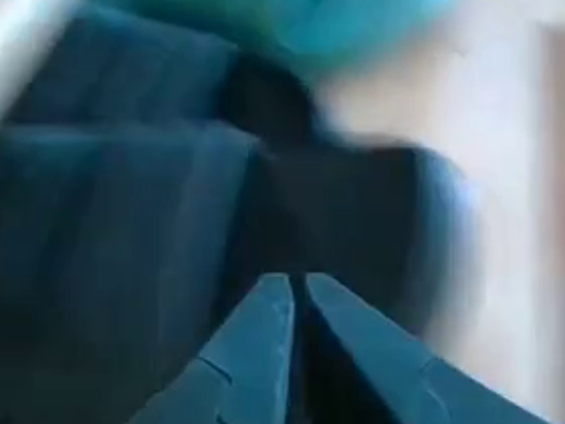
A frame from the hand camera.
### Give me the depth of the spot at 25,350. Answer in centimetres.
14.5 centimetres

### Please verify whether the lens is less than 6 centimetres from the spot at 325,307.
No

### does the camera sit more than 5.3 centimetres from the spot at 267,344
Yes

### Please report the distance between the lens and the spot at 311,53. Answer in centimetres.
29.8 centimetres

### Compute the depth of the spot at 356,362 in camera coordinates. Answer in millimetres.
74 millimetres

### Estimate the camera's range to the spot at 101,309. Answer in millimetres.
149 millimetres

